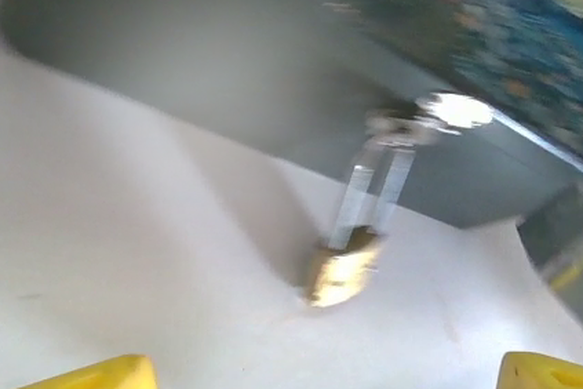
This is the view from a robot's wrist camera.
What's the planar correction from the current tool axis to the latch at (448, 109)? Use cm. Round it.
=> right 4; up 2
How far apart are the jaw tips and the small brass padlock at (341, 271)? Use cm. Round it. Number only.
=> 11
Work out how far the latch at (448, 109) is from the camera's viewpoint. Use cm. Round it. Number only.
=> 17
